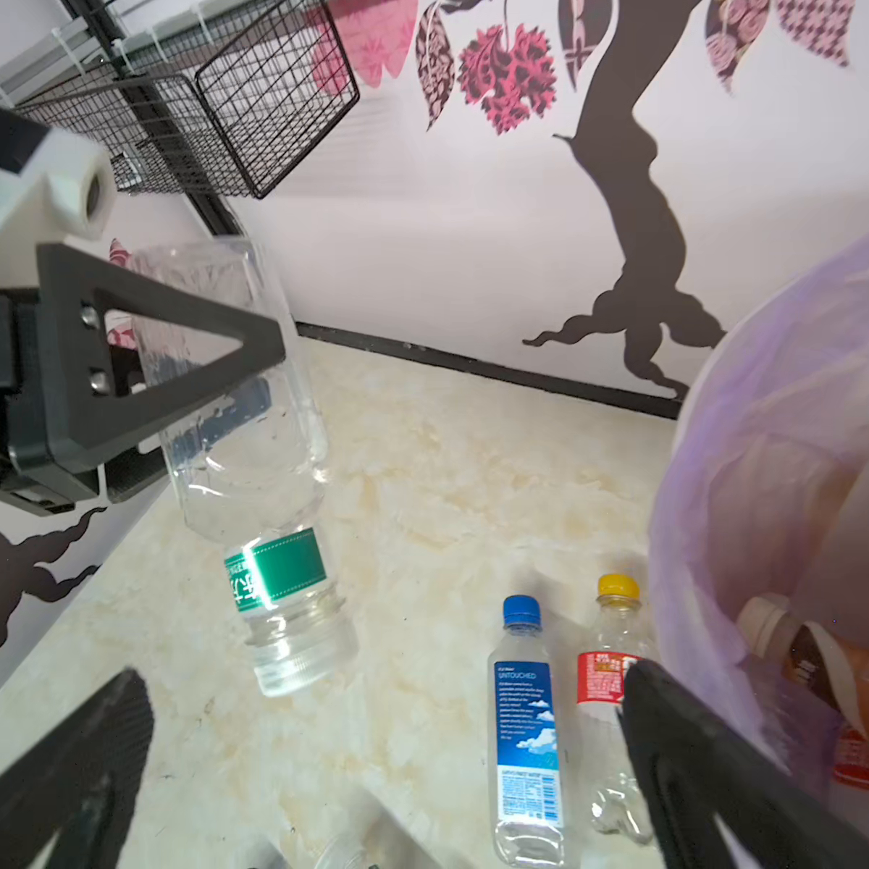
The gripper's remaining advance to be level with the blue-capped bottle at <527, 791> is 117 millimetres.
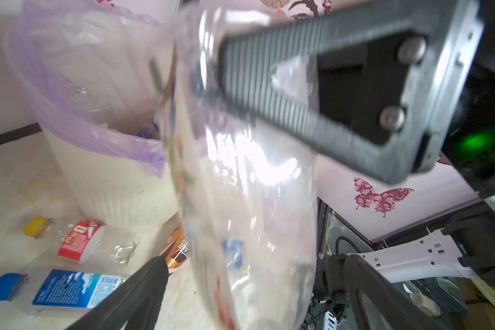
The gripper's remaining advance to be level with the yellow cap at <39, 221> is 173 millimetres.
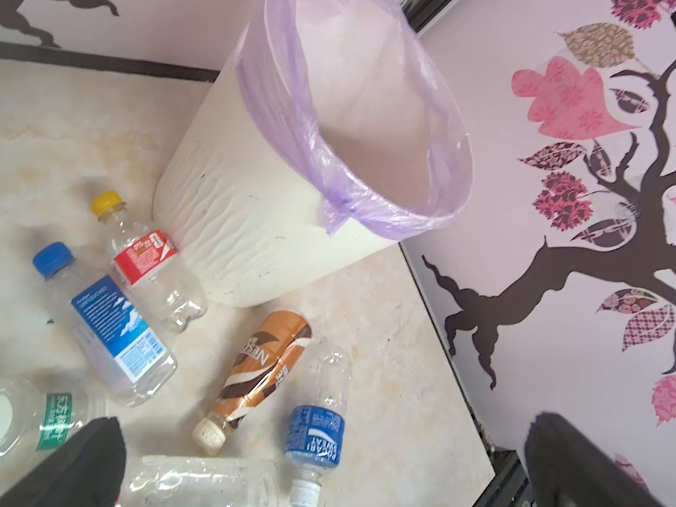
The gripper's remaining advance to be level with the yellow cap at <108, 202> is 342 millimetres.
